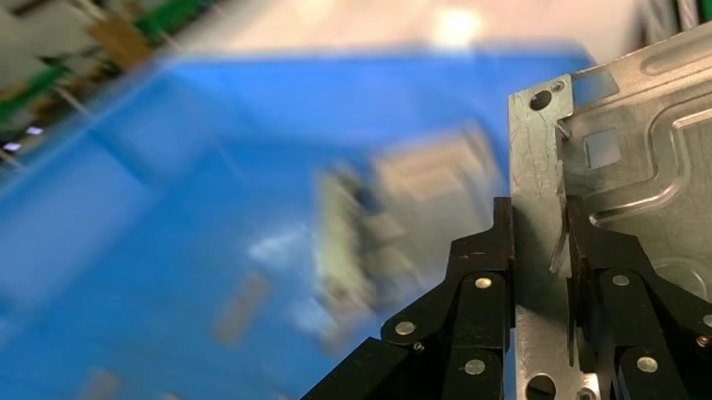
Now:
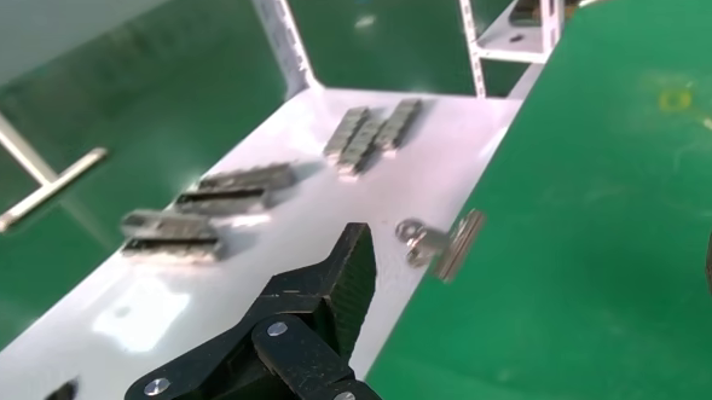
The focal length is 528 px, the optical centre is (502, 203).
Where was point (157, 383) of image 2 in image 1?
on the gripper
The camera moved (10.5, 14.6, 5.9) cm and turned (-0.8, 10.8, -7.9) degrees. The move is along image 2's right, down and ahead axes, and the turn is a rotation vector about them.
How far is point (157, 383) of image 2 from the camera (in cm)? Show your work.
Match in image 1: it moves with the camera, so can't triangulate
Estimated depth ≈ 9.4 cm
